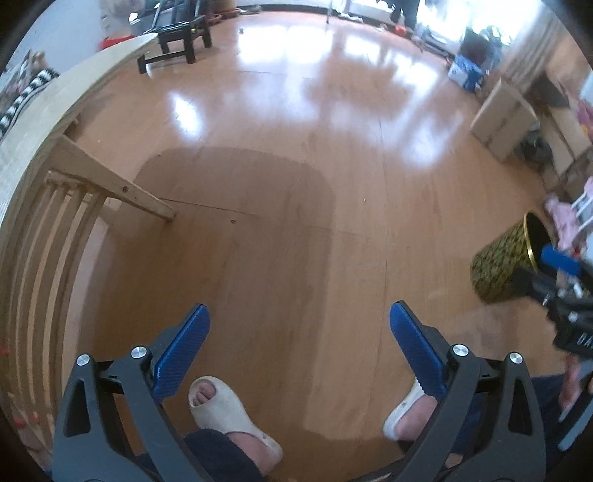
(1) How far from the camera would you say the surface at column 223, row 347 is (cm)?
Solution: Around 43.3 centimetres.
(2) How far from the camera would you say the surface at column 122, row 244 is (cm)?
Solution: Around 49.4 centimetres.
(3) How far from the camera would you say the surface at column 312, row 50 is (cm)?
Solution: Around 105.6 centimetres.
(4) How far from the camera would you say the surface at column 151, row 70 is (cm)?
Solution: Around 90.8 centimetres.
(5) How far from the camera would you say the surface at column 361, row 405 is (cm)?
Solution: Around 40.3 centimetres.
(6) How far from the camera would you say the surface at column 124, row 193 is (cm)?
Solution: Around 33.5 centimetres.
